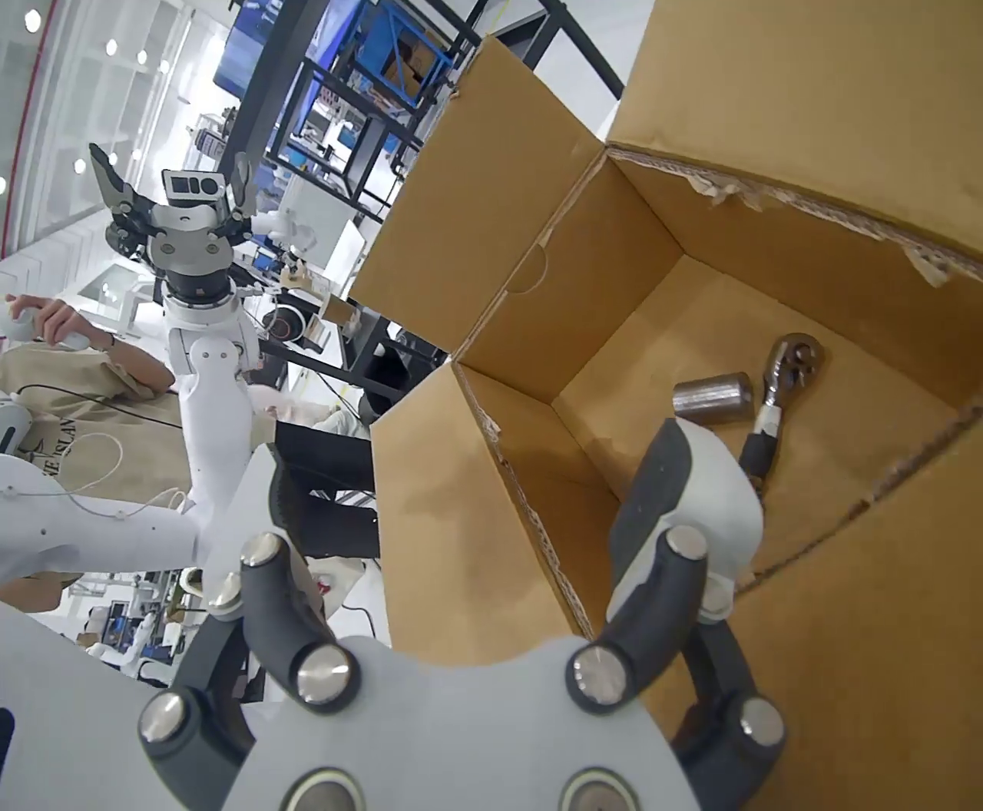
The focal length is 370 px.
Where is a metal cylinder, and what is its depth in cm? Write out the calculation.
Location: (725, 398)
Edges: (710, 378), (716, 423)
Apparent span = sqrt((716 - 710)^2 + (423 - 378)^2) = 45 px
Actual span ≈ 3.8 cm
Depth = focal length * actual span / apparent span = 370 * 3.8 / 45 = 31.2 cm
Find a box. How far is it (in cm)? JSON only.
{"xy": [588, 277], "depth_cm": 37.5}
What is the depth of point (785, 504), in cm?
26.2
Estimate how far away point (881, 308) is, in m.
0.190
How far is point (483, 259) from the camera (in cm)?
34.1
